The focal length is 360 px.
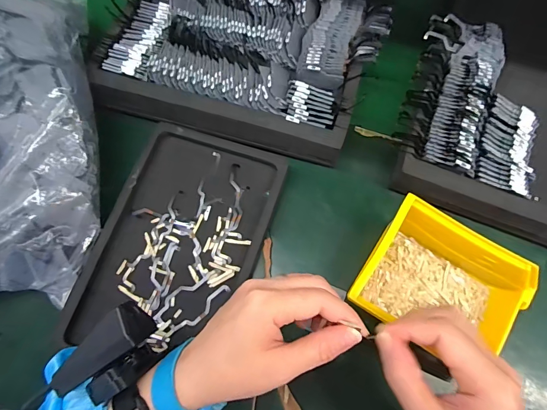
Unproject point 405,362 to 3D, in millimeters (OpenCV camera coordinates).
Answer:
(80, 95, 215)

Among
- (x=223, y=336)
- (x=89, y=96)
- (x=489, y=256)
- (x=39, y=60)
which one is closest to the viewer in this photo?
(x=223, y=336)

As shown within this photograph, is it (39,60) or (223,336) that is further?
(39,60)

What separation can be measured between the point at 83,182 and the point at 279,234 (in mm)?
206

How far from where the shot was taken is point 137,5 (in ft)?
1.440

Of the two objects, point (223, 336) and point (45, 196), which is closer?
point (223, 336)

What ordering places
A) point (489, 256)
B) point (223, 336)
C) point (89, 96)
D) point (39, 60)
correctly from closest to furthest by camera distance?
point (223, 336)
point (489, 256)
point (39, 60)
point (89, 96)

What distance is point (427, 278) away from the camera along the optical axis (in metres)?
0.350

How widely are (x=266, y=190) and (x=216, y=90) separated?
11.9cm

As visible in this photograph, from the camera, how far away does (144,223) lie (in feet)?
1.234

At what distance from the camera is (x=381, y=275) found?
356mm

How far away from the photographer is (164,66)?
15.23 inches

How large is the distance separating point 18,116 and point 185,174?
0.549 feet

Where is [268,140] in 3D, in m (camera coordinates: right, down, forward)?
(-0.006, -0.069, 0.376)

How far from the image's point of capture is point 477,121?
13.76 inches

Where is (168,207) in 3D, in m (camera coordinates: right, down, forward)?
(-0.112, 0.002, 0.377)

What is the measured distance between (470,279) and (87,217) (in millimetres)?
390

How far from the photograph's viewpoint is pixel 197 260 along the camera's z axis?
36.0 centimetres

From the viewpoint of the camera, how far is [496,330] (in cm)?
31.6

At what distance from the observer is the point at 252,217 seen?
0.370 metres

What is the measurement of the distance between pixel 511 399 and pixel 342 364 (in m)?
0.174

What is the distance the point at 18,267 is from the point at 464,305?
43.7 cm

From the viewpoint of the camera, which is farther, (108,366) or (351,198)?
(351,198)
